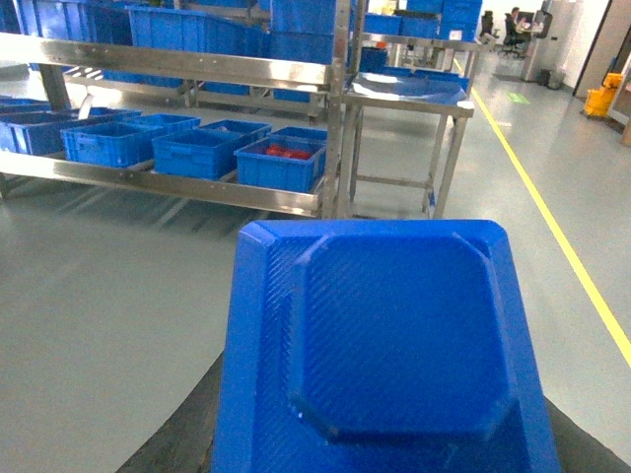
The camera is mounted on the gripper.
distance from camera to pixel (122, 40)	178 cm.
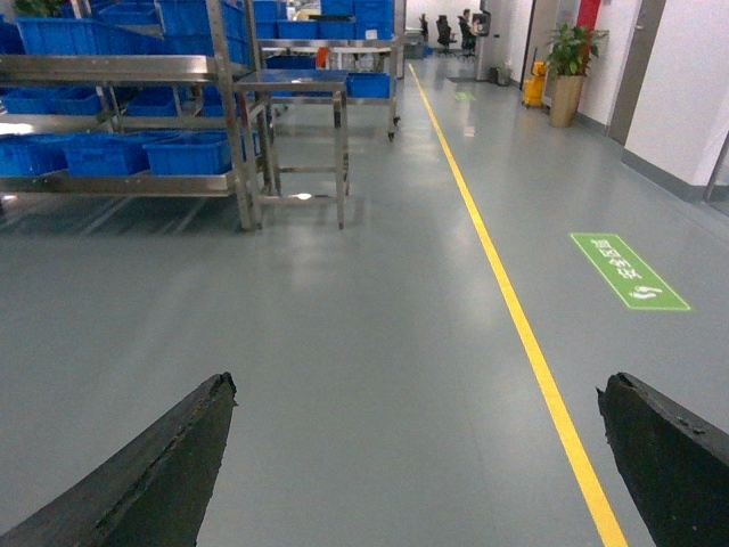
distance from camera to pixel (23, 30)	204 cm.
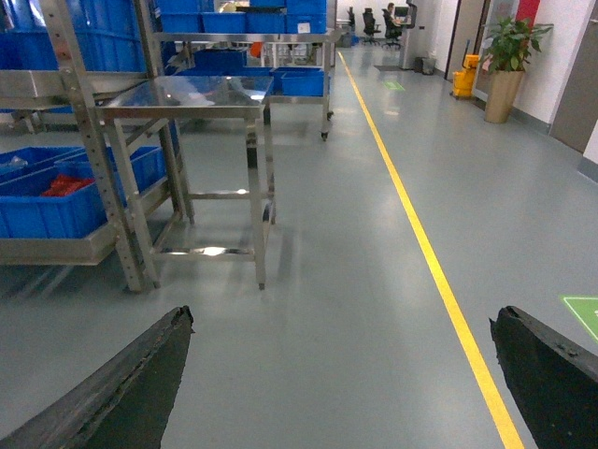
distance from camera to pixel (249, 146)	129 cm.
